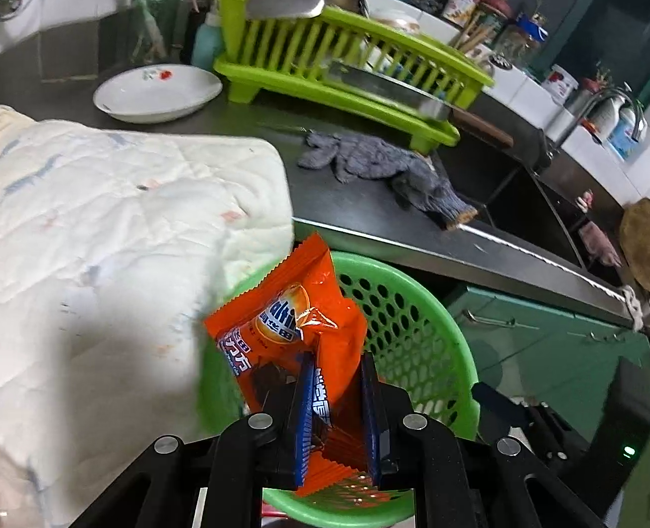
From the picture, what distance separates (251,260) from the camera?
0.28m

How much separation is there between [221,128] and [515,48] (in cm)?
75.7

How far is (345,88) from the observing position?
38.1cm

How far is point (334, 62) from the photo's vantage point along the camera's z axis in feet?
1.11

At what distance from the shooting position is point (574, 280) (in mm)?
455

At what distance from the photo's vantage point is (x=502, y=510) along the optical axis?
0.04 metres

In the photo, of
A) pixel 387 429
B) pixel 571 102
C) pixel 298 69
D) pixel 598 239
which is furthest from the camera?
pixel 598 239

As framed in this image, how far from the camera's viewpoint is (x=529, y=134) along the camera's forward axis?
692mm

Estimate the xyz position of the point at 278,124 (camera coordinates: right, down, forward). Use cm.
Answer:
(-6.5, -19.4, 39.6)

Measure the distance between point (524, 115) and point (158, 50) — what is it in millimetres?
907

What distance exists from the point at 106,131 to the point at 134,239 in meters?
0.20

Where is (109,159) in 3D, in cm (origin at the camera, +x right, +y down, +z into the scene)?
(-22.7, -11.4, 25.5)

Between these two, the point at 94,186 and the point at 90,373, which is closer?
the point at 90,373

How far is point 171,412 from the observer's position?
0.534ft

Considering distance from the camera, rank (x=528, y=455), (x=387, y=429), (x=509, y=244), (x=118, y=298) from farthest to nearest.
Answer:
(x=509, y=244) > (x=118, y=298) > (x=387, y=429) > (x=528, y=455)

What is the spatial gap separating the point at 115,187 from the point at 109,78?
35.6 cm

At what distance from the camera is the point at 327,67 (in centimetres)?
35.9

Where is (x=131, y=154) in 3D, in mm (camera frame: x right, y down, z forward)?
(-205, -118, 267)

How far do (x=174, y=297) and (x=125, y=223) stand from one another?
0.09m

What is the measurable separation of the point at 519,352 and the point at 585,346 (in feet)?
0.89

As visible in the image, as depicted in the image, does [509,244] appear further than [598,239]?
No

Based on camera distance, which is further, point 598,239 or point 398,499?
point 598,239

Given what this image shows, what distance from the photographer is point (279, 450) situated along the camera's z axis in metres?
0.07
